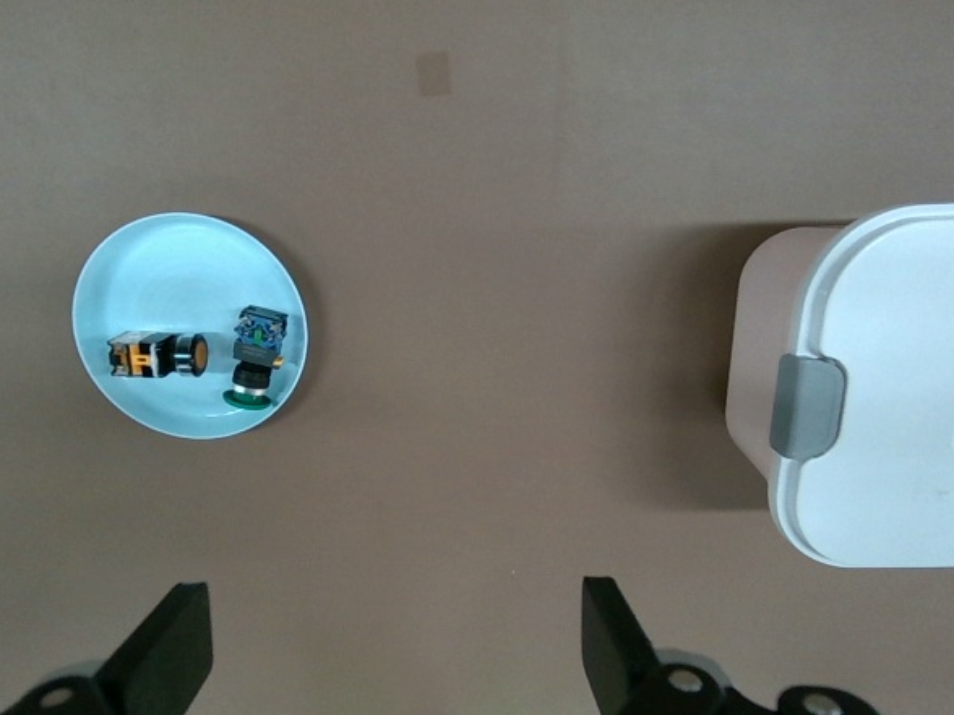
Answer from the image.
Which way should you move, and how far in each direction, so you point directly at the light blue plate @ 177,273? Use a full sentence.
Depth aside, aligning with the light blue plate @ 177,273 needs a move of 200 mm left and 97 mm up.
How far forward until the jaws are level with the light blue plate @ 177,273? Use a full sentence.
The approach-axis offset between the TCP and the light blue plate @ 177,273 is 347 mm.
